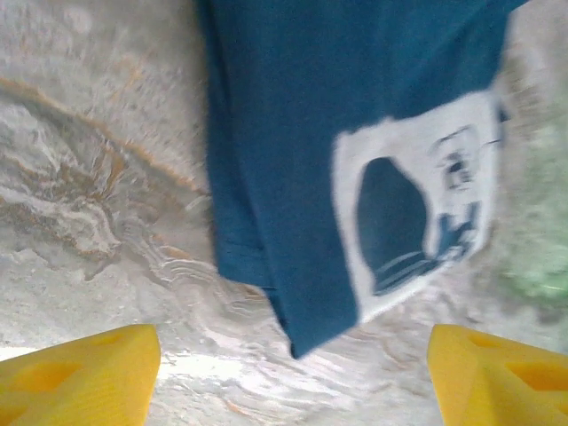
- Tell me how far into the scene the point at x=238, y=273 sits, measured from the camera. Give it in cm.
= 19.4
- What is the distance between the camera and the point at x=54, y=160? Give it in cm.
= 15.2
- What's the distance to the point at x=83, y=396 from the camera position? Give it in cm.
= 6.3
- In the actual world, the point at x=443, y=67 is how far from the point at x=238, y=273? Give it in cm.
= 17.5
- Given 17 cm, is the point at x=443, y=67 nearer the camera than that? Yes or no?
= No.
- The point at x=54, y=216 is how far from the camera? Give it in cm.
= 15.6
